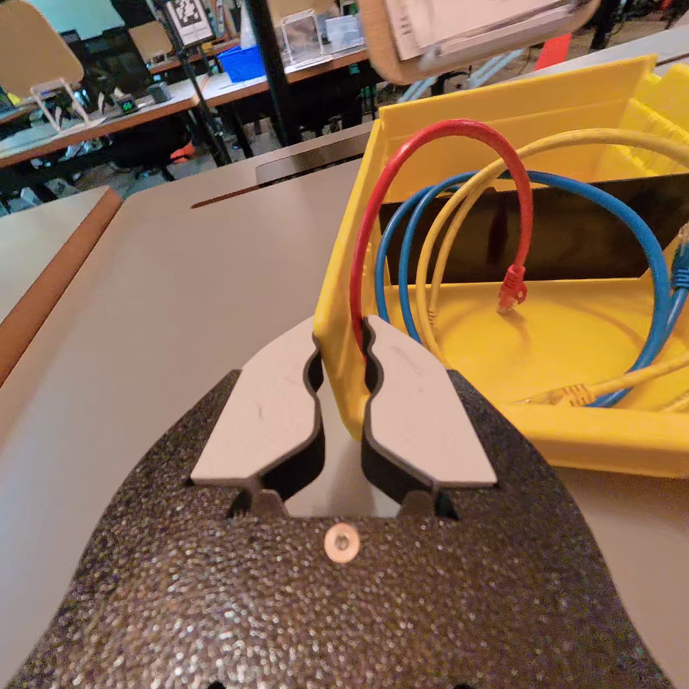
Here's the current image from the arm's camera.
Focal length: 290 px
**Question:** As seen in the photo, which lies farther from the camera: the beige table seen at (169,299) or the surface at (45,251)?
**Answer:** The farther one is the surface at (45,251).

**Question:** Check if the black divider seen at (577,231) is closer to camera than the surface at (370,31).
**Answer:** yes

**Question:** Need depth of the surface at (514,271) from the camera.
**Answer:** Close to 18.2 centimeters.

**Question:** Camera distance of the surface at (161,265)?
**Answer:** Maybe 37.7 centimeters.

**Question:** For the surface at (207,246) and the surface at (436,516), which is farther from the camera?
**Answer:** The farther one is the surface at (207,246).

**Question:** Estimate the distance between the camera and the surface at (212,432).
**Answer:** It's 7.3 centimeters away.

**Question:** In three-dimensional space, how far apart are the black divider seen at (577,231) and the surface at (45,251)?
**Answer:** Roughly 63.0 centimeters.

